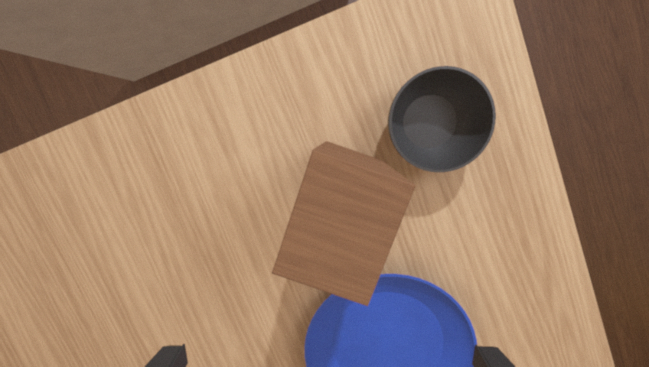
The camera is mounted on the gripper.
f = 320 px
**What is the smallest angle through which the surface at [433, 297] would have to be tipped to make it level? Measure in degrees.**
31°

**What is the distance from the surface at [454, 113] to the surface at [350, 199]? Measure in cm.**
20.8 cm

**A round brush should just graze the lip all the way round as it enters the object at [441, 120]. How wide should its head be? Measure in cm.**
9.2 cm

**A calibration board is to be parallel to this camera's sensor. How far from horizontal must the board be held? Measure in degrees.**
10°

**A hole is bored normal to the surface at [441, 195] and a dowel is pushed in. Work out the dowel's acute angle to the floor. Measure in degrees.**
90°

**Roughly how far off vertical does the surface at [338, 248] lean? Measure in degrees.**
90°

